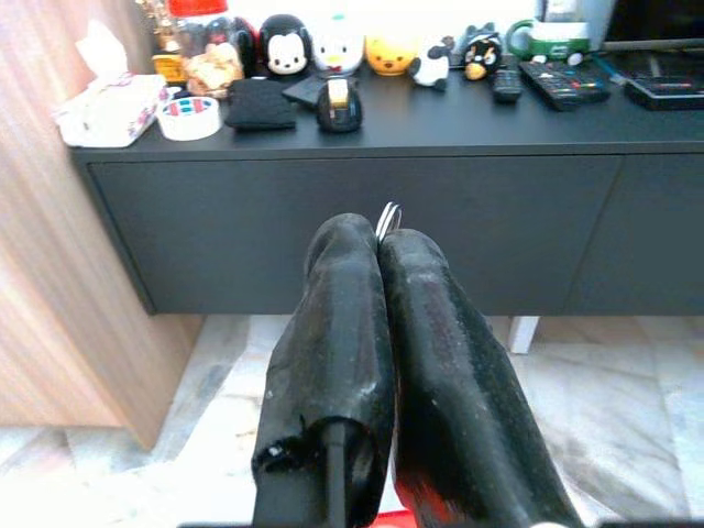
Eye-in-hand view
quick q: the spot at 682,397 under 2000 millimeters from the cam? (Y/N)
Y
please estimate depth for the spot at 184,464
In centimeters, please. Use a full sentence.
The distance from the camera to the spot at 184,464 is 84.4 centimeters.
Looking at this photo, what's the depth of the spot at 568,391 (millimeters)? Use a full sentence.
Seen from the camera, the spot at 568,391 lies at a depth of 926 millimeters.
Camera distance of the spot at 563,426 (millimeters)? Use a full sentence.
Measured from the camera, the spot at 563,426 is 869 millimeters away.
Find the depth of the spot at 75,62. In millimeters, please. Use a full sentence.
From the viewpoint of this photo, the spot at 75,62 is 663 millimeters away.
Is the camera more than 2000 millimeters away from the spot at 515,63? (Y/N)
N
